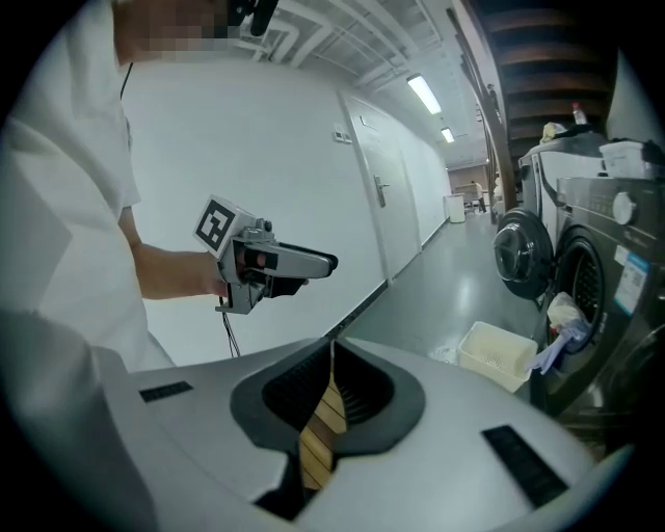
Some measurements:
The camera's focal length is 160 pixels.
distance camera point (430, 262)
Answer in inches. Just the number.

73.5

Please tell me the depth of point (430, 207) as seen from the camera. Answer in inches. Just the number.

105.9

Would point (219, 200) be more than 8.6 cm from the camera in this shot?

yes

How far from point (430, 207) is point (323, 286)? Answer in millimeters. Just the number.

2857

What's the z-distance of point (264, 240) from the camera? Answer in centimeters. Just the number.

21.2

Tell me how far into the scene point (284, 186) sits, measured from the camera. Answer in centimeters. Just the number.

84.8

